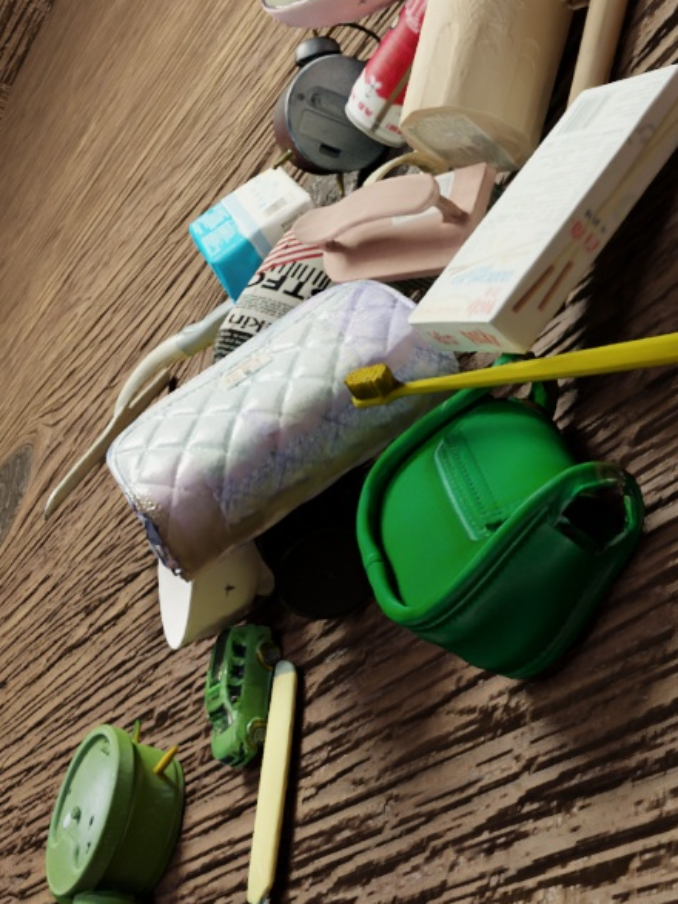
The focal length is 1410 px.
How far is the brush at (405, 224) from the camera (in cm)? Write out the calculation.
Opposite edges: (288, 234), (490, 204)
True size parallel to the image plane ≈ 12.0 cm
Apparent size = √((490 − 288)² + (234 − 204)²) = 204 px
Depth = focal length × true size ÷ apparent size = 1410 × 12.0 ÷ 204 = 82.9 cm
